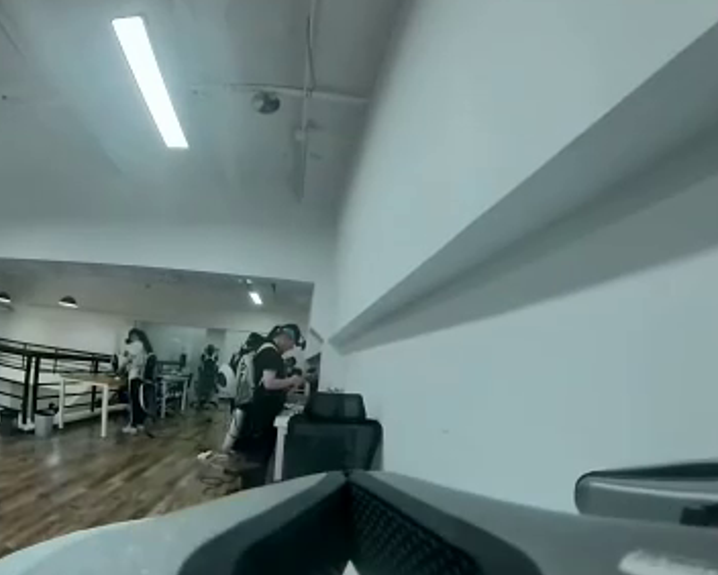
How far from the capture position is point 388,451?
1.380m

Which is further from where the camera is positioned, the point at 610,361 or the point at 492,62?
the point at 492,62

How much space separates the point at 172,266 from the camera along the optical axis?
2.983 m

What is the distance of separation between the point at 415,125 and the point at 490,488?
1.183 meters

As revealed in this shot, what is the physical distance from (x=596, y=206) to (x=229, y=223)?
3.359 meters

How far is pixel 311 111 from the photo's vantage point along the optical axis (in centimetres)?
219.9

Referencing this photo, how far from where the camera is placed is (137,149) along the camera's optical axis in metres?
2.655

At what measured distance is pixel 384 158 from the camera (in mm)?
1497

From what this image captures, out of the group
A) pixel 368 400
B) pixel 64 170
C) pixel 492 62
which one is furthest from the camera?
pixel 64 170

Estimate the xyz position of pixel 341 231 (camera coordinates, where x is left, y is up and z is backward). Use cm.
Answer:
(15.8, 52.7, -287.4)

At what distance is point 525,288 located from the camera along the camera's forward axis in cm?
67.6

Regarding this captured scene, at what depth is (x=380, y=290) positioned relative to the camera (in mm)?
1297

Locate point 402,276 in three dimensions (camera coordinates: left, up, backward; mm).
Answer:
(-147, 39, -1034)

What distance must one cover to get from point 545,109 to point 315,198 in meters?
3.144

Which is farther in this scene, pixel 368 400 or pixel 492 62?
pixel 368 400

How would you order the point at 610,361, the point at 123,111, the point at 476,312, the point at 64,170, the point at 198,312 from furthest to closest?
the point at 198,312, the point at 64,170, the point at 123,111, the point at 476,312, the point at 610,361

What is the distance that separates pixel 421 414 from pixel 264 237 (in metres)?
2.716

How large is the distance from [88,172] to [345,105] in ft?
10.898

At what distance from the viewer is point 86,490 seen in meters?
1.487

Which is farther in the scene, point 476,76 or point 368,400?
point 368,400

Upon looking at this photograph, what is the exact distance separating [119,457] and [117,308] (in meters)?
2.914

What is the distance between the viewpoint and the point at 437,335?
3.588ft

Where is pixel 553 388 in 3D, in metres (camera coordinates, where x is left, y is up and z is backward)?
(-0.394, -0.192, -0.546)
